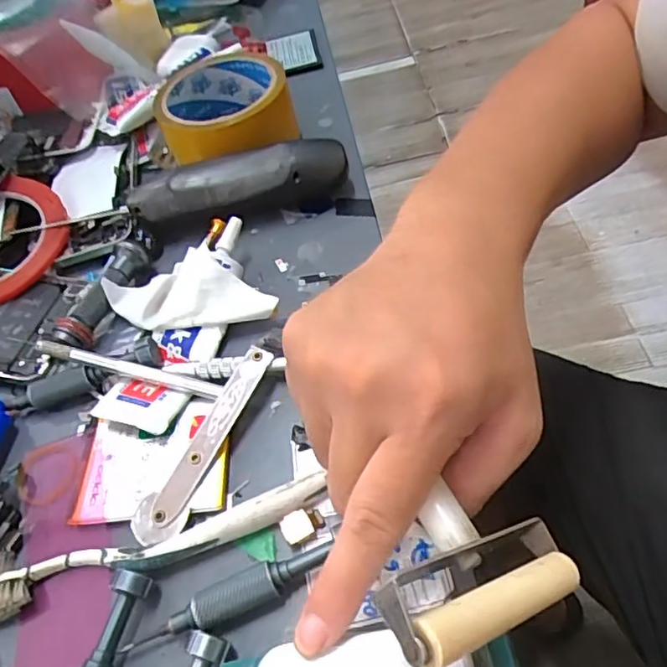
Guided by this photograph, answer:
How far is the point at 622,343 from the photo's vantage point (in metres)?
1.10

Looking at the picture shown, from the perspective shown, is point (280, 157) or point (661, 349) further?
point (661, 349)

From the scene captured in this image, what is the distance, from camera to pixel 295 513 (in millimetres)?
263

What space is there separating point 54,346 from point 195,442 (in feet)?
0.34

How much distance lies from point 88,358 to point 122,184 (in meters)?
0.16

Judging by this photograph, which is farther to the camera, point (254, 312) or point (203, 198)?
point (203, 198)

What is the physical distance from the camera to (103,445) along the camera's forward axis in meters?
0.31

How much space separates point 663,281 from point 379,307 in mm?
1152

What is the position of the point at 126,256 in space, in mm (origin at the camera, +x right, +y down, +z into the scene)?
(-128, -47, 362)

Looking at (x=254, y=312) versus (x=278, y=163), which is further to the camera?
(x=278, y=163)

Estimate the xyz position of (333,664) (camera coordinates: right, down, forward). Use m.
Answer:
(0.000, 0.117, 0.206)

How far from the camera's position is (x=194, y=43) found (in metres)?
0.52

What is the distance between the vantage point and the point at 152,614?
25.4 centimetres

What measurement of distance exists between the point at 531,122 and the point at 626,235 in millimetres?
1098

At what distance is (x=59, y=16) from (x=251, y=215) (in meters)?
0.24

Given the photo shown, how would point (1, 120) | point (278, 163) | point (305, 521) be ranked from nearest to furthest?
point (305, 521) → point (278, 163) → point (1, 120)

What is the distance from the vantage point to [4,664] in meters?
0.25

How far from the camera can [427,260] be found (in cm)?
23.3

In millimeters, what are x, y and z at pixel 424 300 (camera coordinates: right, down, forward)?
(34, -12, 216)

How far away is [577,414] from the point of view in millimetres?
535

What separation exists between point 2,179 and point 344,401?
34.1 cm

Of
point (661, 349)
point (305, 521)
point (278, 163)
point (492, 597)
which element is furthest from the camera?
point (661, 349)

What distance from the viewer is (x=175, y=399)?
307 millimetres
